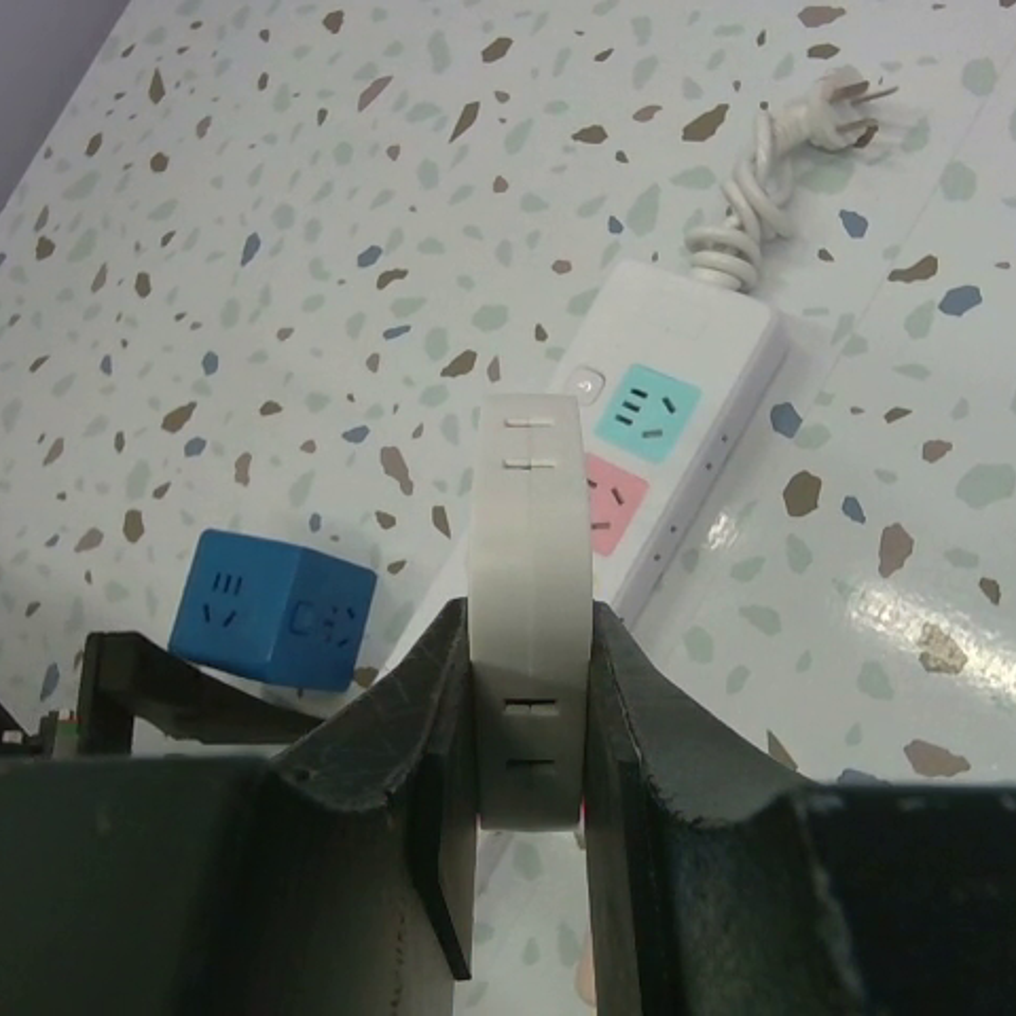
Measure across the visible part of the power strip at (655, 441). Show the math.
True size ~ 8.0 cm
Endpoints: (551, 383), (715, 474)
Size in pixels = sqrt((715 - 551)**2 + (474 - 383)**2) = 188 px
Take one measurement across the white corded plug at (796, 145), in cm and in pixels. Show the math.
True size ~ 11.0 cm
Endpoints: (697, 278), (854, 70)
Size in pixels = sqrt((854 - 697)**2 + (278 - 70)**2) = 261 px
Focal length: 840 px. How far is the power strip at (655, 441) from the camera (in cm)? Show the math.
Distance = focal length * true size / size in pixels = 840 * 8.0 / 188 = 35.7 cm
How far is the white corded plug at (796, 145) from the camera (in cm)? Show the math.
Distance = focal length * true size / size in pixels = 840 * 11.0 / 261 = 35.4 cm
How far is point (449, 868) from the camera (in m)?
0.091
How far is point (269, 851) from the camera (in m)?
0.043
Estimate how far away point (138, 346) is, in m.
0.509
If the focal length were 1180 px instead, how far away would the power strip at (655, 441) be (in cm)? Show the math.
Distance = focal length * true size / size in pixels = 1180 * 8.0 / 188 = 50.2 cm
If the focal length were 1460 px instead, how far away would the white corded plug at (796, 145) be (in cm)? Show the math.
Distance = focal length * true size / size in pixels = 1460 * 11.0 / 261 = 61.5 cm
